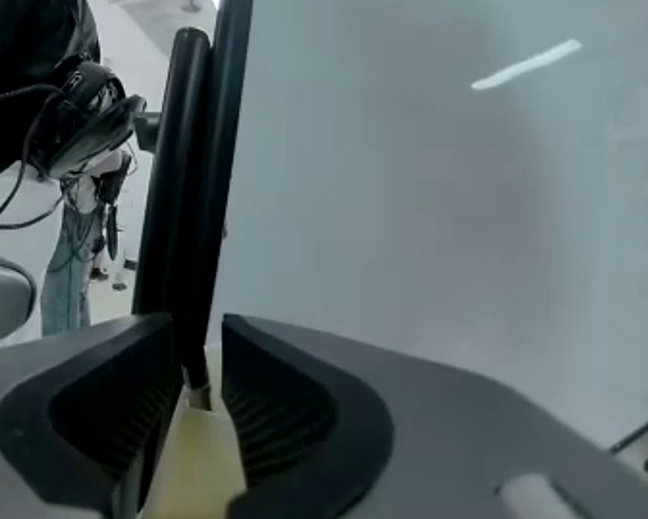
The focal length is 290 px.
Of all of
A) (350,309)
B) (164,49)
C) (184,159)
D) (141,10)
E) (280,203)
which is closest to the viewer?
(184,159)

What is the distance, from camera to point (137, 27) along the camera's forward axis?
1779 millimetres

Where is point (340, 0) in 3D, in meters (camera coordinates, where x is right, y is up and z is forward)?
(0.023, 0.148, 0.137)

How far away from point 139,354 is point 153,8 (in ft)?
10.128

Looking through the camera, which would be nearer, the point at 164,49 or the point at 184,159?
the point at 184,159

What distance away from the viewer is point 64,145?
1.149ft

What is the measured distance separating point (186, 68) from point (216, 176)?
6.0cm

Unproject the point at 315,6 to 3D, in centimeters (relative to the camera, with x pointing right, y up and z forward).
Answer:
(0.8, 14.2, 13.3)

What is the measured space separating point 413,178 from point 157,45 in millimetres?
3399

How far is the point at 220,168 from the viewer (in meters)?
0.132

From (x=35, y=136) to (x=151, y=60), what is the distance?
315.4 cm

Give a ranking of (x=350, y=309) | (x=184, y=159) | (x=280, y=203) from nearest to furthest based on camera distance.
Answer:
1. (x=184, y=159)
2. (x=280, y=203)
3. (x=350, y=309)

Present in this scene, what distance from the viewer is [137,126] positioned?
4.84 inches

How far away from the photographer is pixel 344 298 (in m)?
0.171

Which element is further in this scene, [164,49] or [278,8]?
[164,49]

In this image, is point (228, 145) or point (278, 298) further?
point (278, 298)

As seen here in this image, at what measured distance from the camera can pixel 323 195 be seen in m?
0.151

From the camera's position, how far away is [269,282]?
5.95 inches

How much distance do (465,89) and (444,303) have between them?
0.131m

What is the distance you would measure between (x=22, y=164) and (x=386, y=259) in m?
0.590

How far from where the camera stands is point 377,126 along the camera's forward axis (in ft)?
0.510

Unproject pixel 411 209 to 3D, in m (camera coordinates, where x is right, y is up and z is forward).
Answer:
(0.049, 0.026, 0.170)

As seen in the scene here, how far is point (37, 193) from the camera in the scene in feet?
1.197
